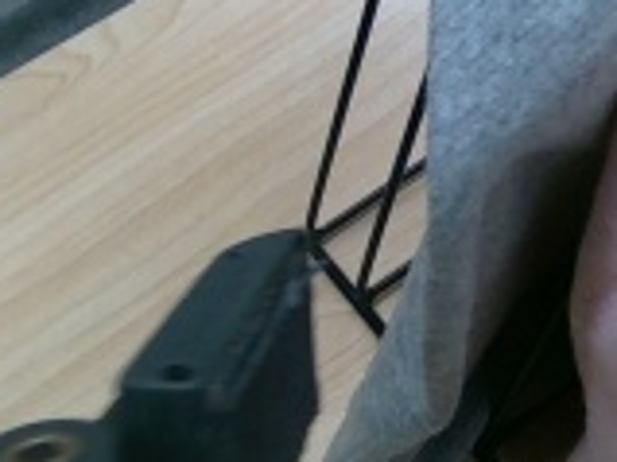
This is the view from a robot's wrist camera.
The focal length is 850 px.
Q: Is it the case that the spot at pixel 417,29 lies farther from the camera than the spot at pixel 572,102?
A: Yep.
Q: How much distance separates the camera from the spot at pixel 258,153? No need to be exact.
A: 0.32 m.
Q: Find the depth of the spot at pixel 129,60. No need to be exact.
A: 0.36 m.
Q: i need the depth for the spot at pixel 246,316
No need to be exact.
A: 0.08 m.
